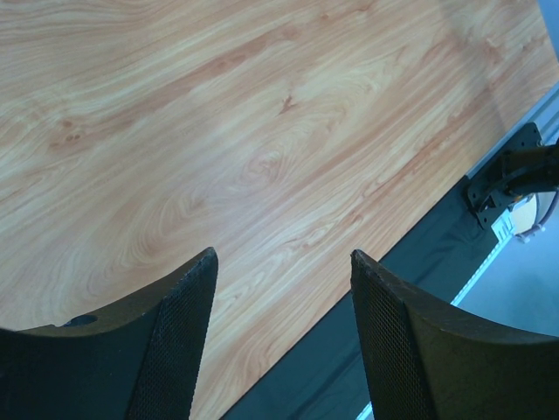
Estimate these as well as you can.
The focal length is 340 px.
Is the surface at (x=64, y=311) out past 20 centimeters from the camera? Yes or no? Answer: yes
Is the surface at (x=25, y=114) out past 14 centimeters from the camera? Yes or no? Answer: yes
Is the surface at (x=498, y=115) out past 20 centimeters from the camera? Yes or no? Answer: yes
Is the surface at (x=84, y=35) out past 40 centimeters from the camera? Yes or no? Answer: no
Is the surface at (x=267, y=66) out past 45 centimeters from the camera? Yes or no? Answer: no
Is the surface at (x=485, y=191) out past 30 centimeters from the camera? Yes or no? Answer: yes
